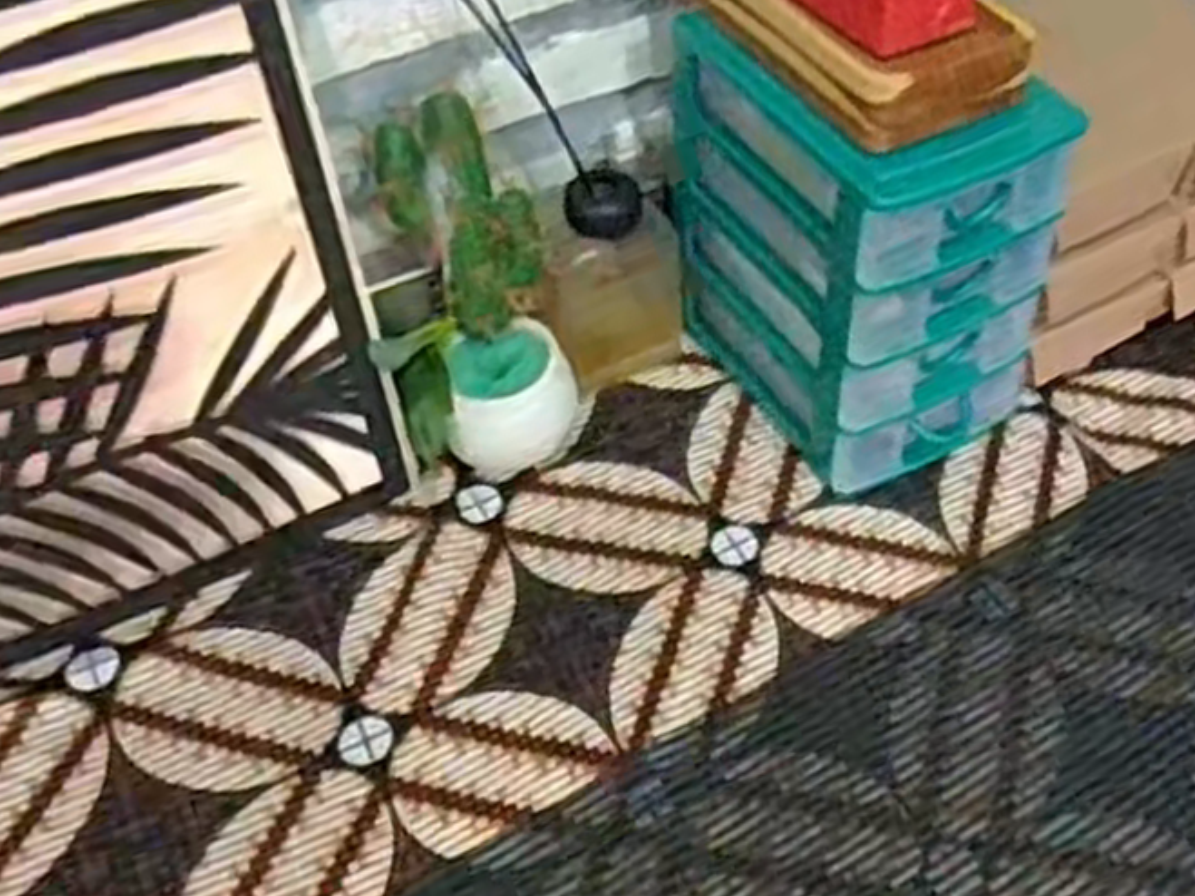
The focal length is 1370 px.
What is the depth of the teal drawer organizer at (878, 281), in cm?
76.3
